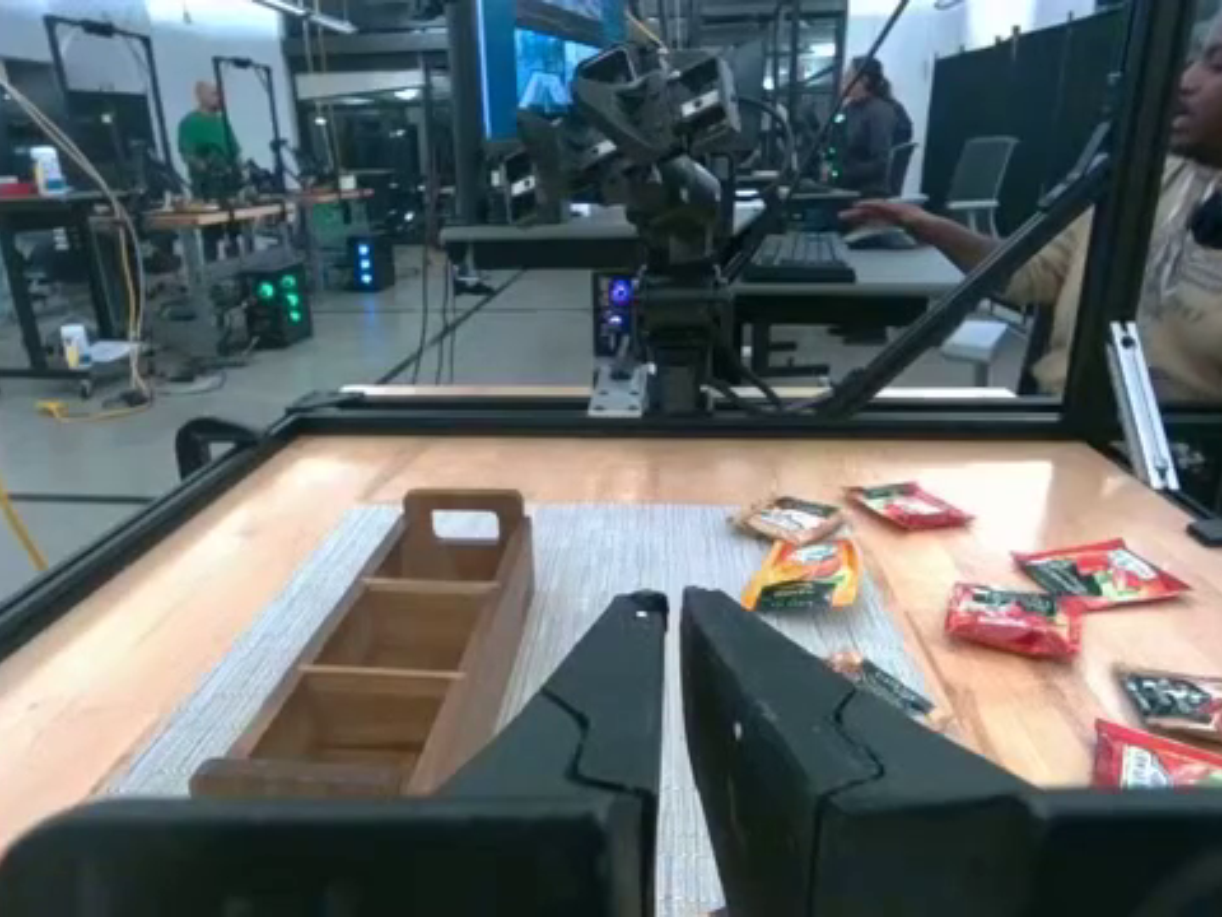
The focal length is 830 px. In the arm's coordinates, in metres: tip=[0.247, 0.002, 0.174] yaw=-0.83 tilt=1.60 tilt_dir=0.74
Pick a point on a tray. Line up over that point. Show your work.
Tray: pixel (388, 648)
Going straight down, the gripper lands: below the image
Gap right in the image: about -0.108 m
Gap up in the image: about 0.256 m
Image right, in the arm's axes = (cos(yaw), sin(yaw)) = (cos(-0.83), sin(-0.83)) = (0.675, -0.738)
Image up, in the arm's axes = (-sin(yaw), cos(yaw)) = (0.738, 0.675)
Move = gap right * image right + gap up * image up = -0.108 * (0.675, -0.738) + 0.256 * (0.738, 0.675) = (0.116, 0.253) m
New position = tip + move = (0.247, 0.002) + (0.116, 0.253) = (0.363, 0.255) m
Length of the move = sqrt(0.116^2 + 0.253^2) = 0.278 m
Lined up before the move (within 0.02 m)? 0.278 >= 0.02, so no
